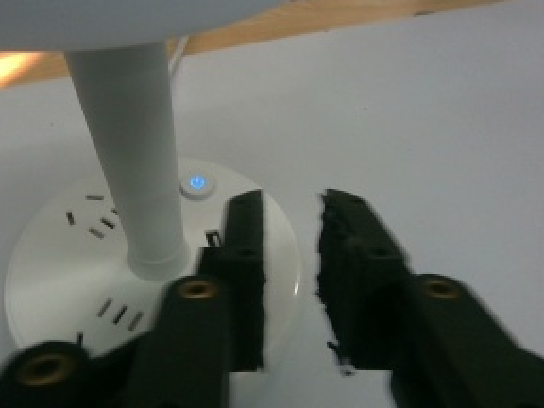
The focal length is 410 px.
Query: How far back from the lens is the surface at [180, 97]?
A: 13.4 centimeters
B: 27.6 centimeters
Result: B
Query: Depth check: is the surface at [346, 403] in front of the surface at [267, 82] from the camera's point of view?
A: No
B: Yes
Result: B
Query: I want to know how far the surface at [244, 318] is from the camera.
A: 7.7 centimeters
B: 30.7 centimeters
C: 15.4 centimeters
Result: A
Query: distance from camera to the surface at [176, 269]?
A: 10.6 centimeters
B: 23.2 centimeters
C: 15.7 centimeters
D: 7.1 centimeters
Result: C
